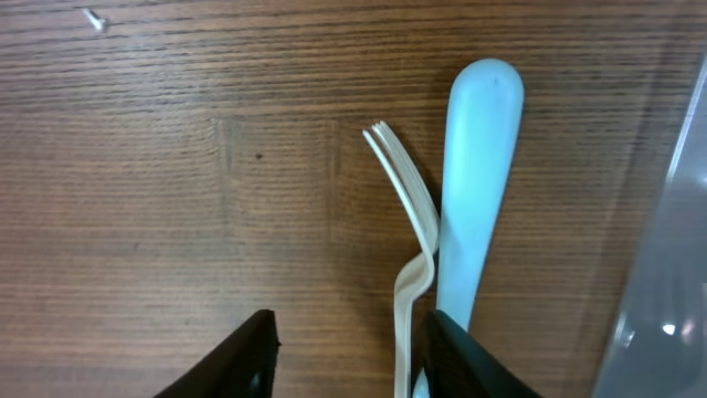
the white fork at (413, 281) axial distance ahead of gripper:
31 millimeters
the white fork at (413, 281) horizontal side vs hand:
Right
